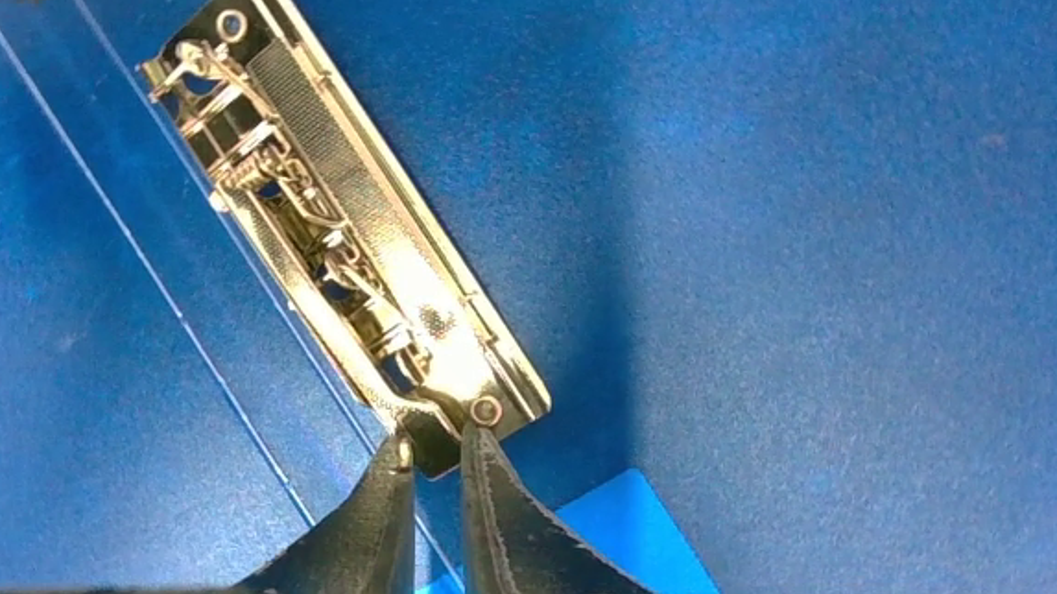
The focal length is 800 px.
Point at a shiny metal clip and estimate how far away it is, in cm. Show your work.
Pixel: (318, 196)
Edges: (195, 17), (465, 422)
Span in the image = sqrt((465 - 195)**2 + (422 - 17)**2) = 487 px
Real span ~ 8.8 cm
Distance from the camera = focal length * real span / span in the image = 800 * 8.8 / 487 = 14.5 cm
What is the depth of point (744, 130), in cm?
13.3
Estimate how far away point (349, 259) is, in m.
0.144
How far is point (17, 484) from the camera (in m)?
0.161
